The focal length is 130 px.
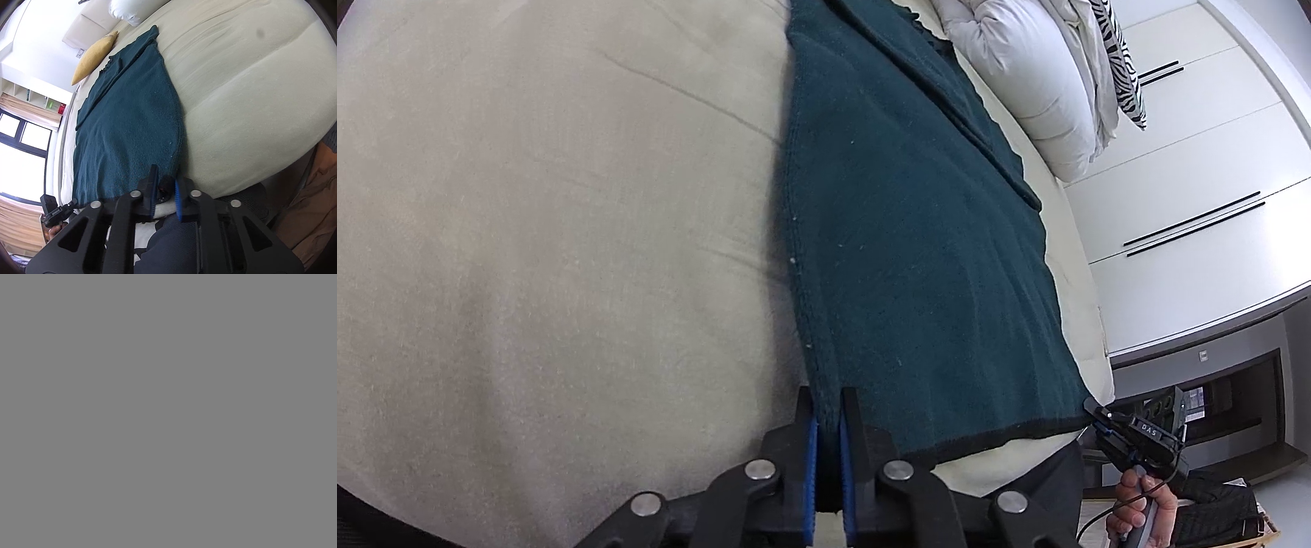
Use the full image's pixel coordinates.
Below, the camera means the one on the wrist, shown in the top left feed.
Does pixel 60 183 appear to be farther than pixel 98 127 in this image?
Yes

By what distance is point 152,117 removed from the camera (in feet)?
0.636

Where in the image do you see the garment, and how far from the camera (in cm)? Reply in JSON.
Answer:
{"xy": [131, 117], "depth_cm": 23.2}

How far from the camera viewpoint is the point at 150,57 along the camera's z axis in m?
0.258

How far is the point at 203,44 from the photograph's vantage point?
17.1 centimetres

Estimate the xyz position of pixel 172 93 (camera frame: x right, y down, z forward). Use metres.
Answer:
(0.010, -0.061, 0.184)

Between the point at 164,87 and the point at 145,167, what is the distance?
0.125m

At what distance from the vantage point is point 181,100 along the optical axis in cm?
17.0

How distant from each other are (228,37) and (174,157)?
19.7 cm

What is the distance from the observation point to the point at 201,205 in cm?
6.4

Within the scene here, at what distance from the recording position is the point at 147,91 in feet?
0.741

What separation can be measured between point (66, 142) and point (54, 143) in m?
2.026

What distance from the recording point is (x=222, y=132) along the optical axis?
124 millimetres

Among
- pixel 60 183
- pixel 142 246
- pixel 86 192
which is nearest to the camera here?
pixel 142 246

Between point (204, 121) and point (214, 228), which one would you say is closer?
point (214, 228)

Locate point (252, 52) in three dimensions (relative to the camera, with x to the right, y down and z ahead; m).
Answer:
(0.114, -0.109, 0.117)

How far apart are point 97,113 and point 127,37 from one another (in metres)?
0.401

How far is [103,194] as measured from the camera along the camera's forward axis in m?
0.219

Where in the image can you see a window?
[23, 134]
